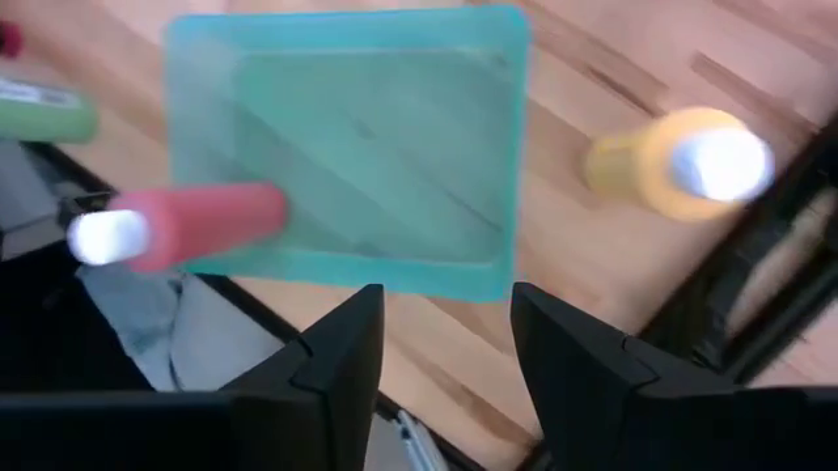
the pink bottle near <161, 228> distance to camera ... 9.8 in
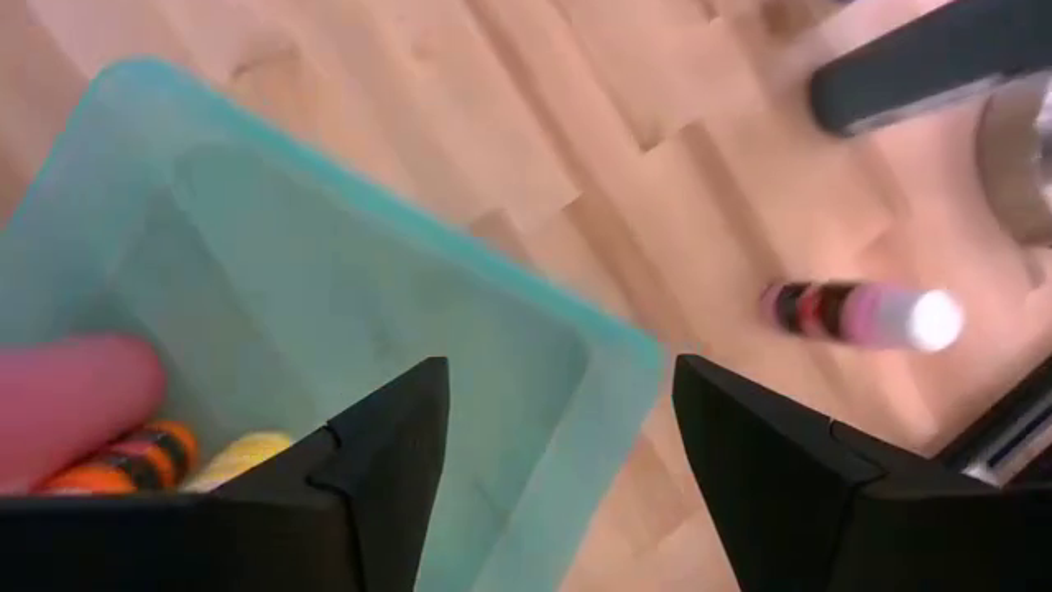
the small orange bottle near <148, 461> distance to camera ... 8.5 in
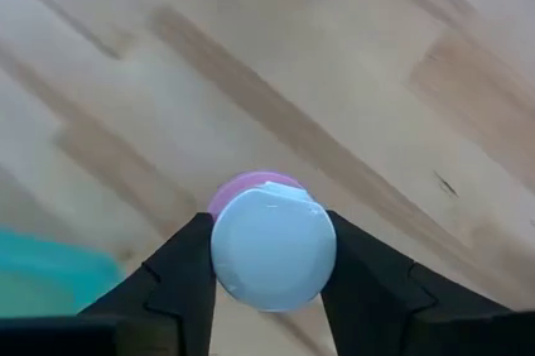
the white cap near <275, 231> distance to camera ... 3.4 in
